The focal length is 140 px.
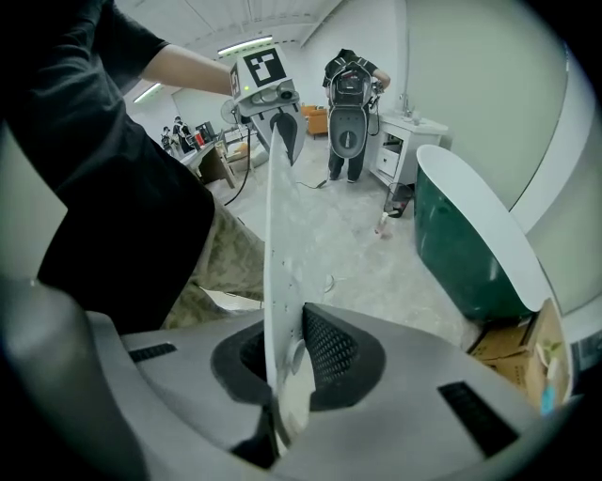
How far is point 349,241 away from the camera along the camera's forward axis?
1.21m

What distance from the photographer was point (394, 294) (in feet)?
2.92

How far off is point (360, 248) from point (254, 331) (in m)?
1.21

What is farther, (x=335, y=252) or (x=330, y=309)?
(x=335, y=252)

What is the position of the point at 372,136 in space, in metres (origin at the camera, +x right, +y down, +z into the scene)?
(0.787, -1.096, 1.283)

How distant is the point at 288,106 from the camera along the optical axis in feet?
0.66

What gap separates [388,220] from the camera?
1278 millimetres

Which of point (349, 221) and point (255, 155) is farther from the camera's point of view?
point (255, 155)

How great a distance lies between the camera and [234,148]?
2276 millimetres

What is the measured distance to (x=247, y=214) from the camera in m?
1.61

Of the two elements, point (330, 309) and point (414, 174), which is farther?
point (414, 174)

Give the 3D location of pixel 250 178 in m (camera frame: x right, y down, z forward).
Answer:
(-0.797, -0.933, 2.125)

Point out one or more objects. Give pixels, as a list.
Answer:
- mat (280,253)

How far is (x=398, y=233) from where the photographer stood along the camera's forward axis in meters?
1.18

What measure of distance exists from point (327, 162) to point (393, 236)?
1.58 m

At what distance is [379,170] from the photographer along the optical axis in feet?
4.56

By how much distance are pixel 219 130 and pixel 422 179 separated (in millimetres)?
4897

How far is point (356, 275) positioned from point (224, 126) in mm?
4895
